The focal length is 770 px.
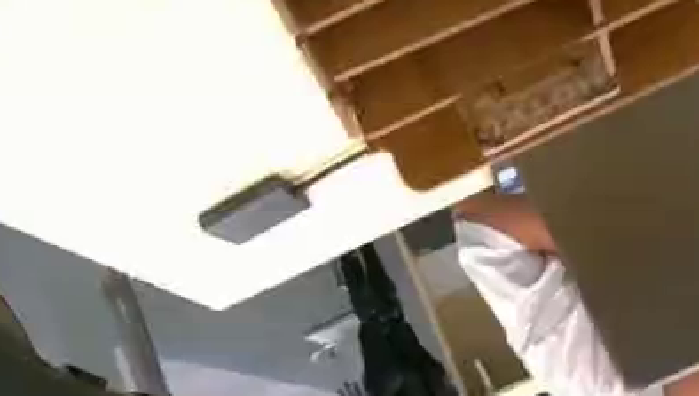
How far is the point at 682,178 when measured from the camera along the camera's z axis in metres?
0.409

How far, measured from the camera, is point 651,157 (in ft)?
1.388

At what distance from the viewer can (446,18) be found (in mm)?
284

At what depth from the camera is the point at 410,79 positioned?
1.031ft

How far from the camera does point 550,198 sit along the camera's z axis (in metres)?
0.430

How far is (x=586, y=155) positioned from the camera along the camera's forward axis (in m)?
0.438

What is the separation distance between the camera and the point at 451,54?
12.30 inches

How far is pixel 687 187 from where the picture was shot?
1.329 ft

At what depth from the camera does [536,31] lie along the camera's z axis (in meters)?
0.302
